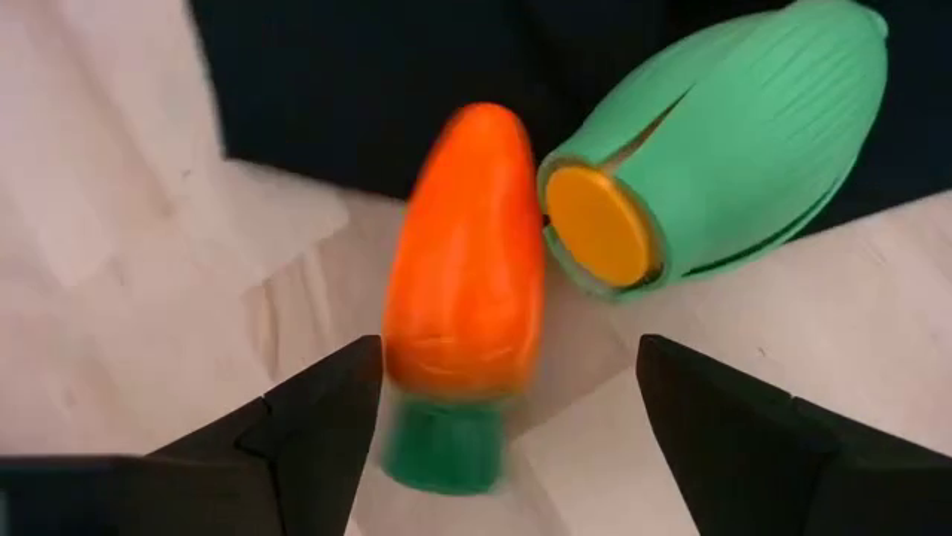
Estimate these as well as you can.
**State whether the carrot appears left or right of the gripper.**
left

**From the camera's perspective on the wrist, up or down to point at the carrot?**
up

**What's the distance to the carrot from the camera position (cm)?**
10.3

